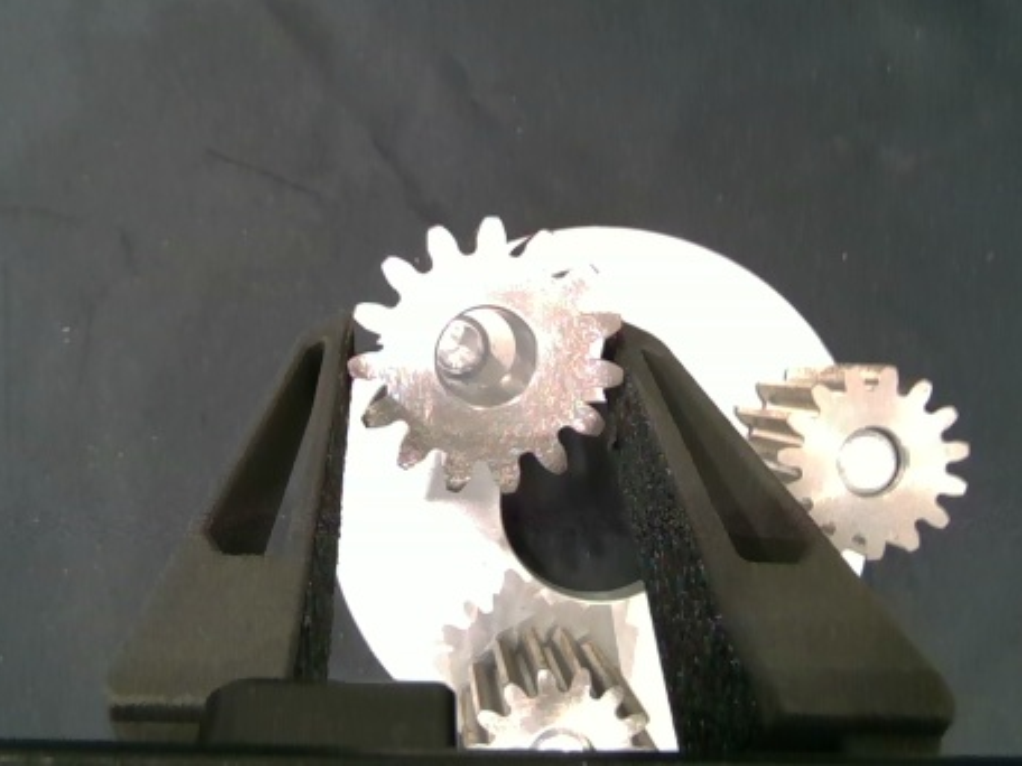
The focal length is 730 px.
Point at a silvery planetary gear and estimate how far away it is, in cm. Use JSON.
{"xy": [848, 437], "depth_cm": 16.1}
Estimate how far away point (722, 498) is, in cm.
9.1
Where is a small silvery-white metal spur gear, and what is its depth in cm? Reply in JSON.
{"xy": [489, 366], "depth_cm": 10.8}
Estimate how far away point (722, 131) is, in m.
0.195
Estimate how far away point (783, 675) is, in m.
0.066
